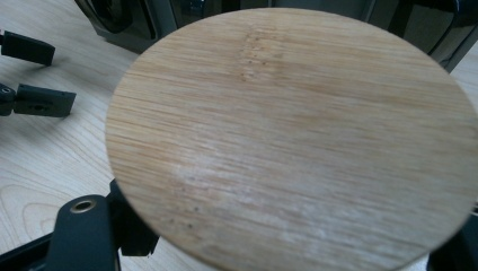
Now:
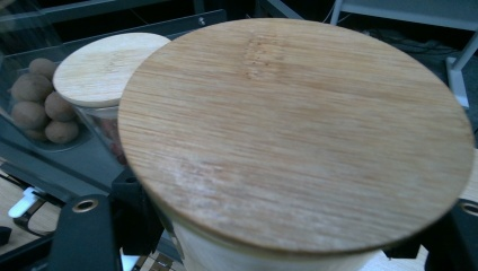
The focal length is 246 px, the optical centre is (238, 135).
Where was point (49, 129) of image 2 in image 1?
out of view
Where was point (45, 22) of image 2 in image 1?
out of view
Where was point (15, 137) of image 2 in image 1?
out of view
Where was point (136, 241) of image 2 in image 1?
on the gripper
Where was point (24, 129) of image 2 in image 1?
out of view
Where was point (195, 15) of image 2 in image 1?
out of view
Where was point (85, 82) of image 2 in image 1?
out of view
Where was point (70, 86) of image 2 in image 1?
out of view
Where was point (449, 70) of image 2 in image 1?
out of view
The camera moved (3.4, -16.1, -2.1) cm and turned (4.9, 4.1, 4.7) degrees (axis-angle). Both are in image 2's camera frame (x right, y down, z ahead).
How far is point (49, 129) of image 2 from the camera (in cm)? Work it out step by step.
Match in image 1: out of view, so can't triangulate
Depth by eye ≈ 19.6 cm
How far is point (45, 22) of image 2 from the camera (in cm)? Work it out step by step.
Match in image 1: out of view, so can't triangulate
Depth by eye ≈ 16.5 cm
